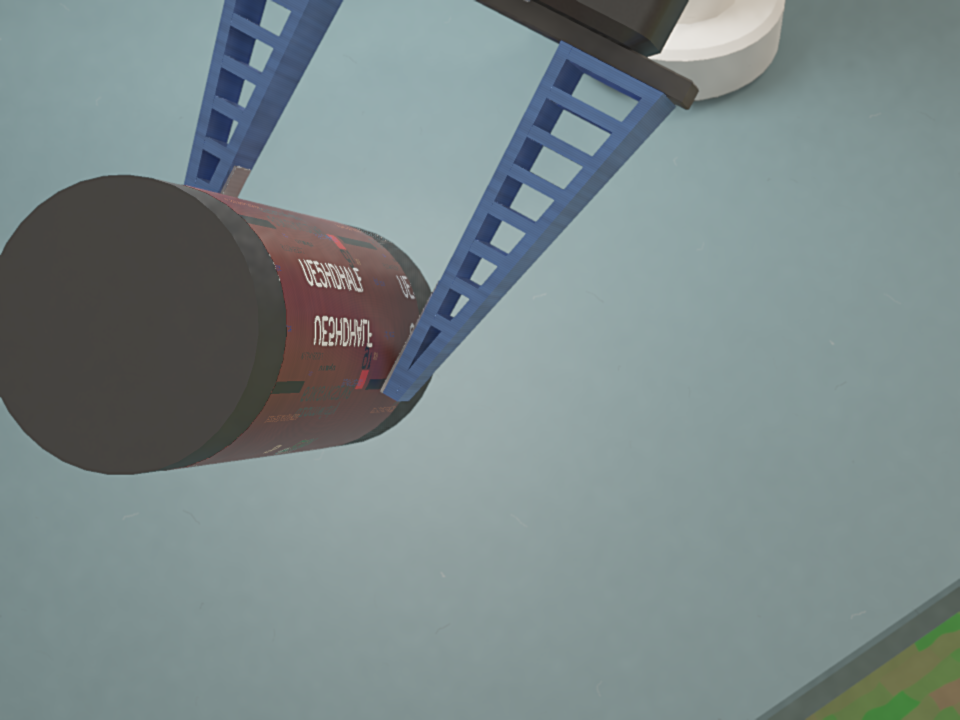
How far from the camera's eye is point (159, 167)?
870mm

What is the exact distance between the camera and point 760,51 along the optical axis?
0.888 meters

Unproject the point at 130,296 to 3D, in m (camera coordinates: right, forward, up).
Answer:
(-0.070, 0.339, 0.013)

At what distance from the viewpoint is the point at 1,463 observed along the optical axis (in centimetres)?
74.7

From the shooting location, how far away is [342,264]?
39.2 centimetres

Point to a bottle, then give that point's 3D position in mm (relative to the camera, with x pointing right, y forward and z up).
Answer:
[197,327], at (-56, 335, 6)

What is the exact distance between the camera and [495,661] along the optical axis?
2.225 feet

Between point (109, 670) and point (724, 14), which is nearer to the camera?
point (109, 670)

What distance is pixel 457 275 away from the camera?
0.411m

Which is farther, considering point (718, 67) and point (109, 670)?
point (718, 67)

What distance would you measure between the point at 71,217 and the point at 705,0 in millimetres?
588

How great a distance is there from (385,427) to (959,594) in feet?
1.146

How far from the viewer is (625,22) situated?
1.288ft

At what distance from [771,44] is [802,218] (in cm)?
11.3

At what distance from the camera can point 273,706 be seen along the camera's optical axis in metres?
0.667

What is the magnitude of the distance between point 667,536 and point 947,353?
16.8 centimetres

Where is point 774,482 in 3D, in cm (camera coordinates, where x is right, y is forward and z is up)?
(12.7, 73.3, -5.3)
